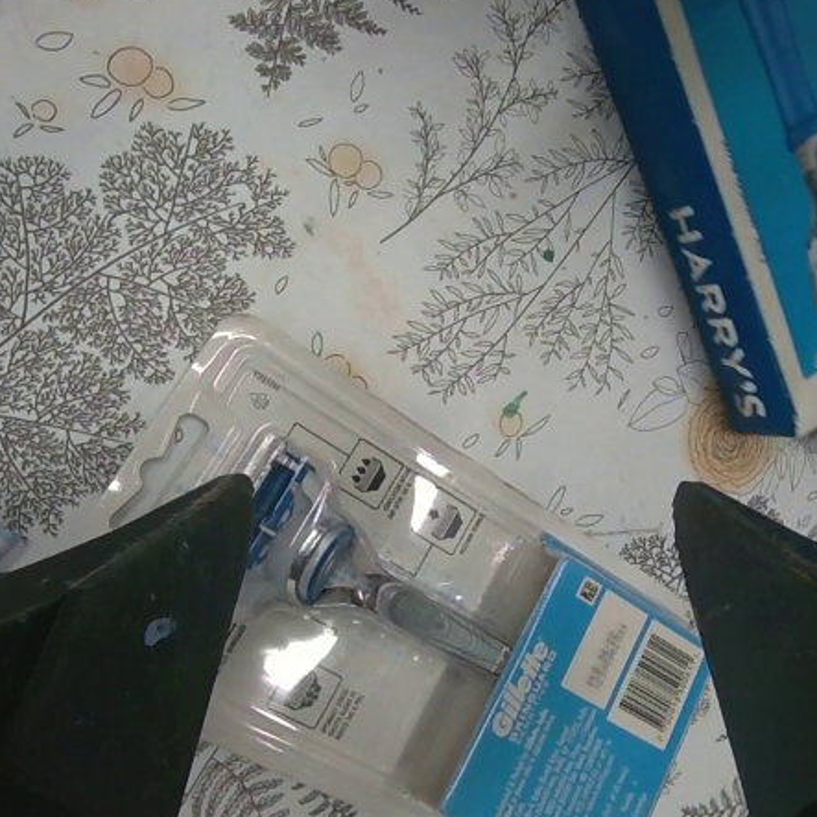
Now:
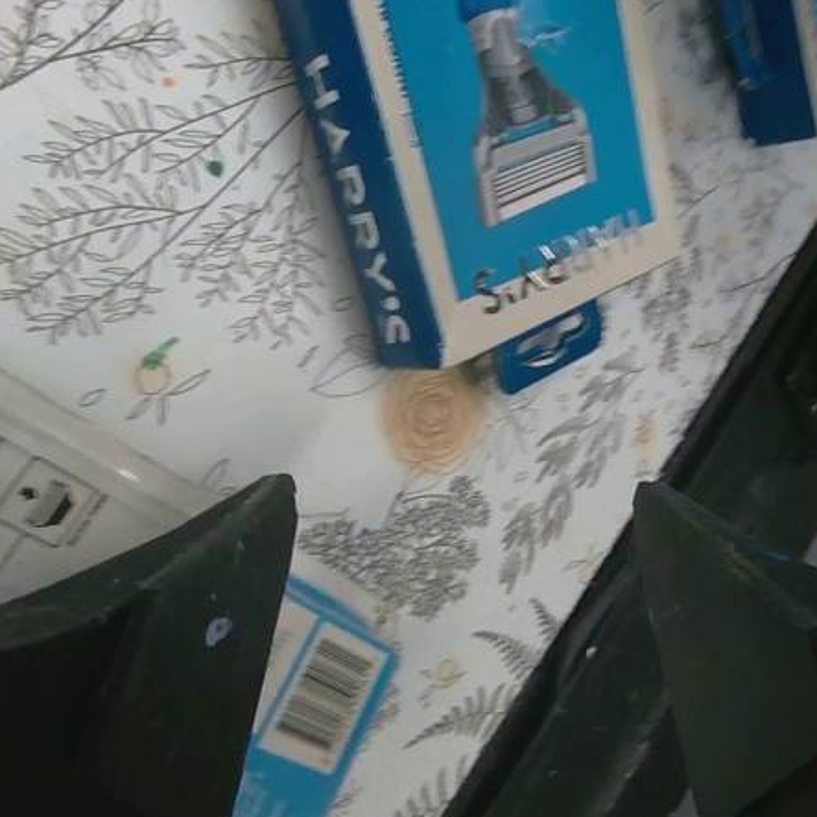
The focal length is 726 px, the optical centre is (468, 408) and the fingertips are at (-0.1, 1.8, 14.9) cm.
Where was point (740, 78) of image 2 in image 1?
out of view
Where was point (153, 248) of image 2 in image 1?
[508, 323]
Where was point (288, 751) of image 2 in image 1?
[629, 726]
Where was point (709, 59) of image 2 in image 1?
out of view
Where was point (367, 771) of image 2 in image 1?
[687, 757]
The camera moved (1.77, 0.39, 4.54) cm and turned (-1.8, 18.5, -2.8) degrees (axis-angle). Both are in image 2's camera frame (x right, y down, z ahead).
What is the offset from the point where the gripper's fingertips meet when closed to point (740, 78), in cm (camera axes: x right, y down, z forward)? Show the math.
Same point in image 1: out of view, so can't triangulate
Estimated depth ≈ 30.4 cm
Right of the camera ≈ 11.5 cm
Down from the camera ≈ -14.0 cm
Offset = (right, down, depth) - fingertips = (11.5, -14.0, 30.4) - (-0.1, 1.8, 14.9) = (11.6, -15.8, 15.5) cm
Would closing now pinch that exact spot? no
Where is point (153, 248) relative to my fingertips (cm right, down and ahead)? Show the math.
Same point in image 1: (508, 323)
Lens distortion: small
With the camera's turn undone = (508, 323) rotated by (1.8, -18.5, 2.8) degrees = (273, 292)
Disparity in x = 273 - 153 = 120 px
Pixels from centre = 273 - 468 = -195 px
Depth = (focal length × move right - pixels from centre × move ahead) / disparity = (726 × 1.77 - (-195) × 4.54) / 120 = (1285.02 - (-885.3)) / 120 = 2170.32 / 120 = 18.1 cm
Right of the camera = (x - centre x) × depth / focal length = (153 - 468) × 18.1 / 726 = -7.9 cm
Down from the camera = (y - centre y) × depth / focal length = (248 - 408) × 18.1 / 726 = -4.0 cm
Offset = (right, down, depth) - fingertips = (-7.9, -4.0, 18.1) - (-0.1, 1.8, 14.9) = (-7.8, -5.8, 3.2) cm
Would closing now pinch that exact spot? no
